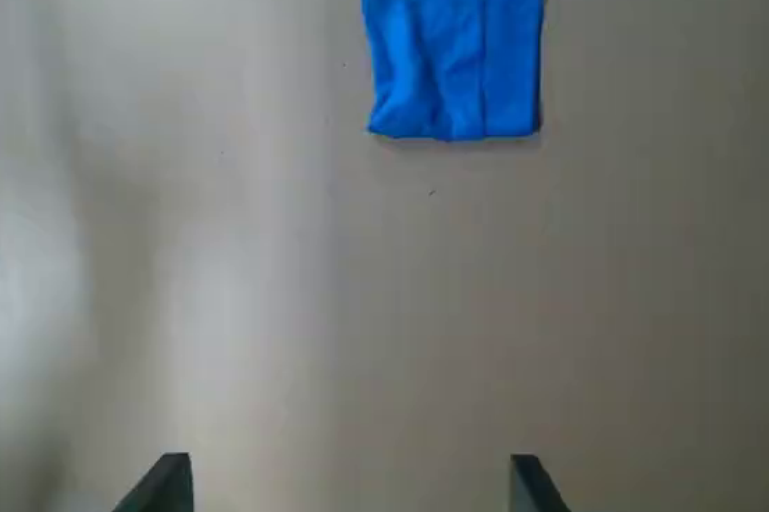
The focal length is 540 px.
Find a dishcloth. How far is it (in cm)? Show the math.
Position in the image: (452, 59)
Edges: (368, 45), (541, 36)
Span in pixels = √((541 − 368)² + (45 − 36)²) = 173 px
Real span ≈ 17.0 cm
Depth = focal length × real span ÷ span in pixels = 540 × 17.0 ÷ 173 = 53.1 cm
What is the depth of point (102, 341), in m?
0.620
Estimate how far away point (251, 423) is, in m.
0.641
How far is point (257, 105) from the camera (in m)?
0.554
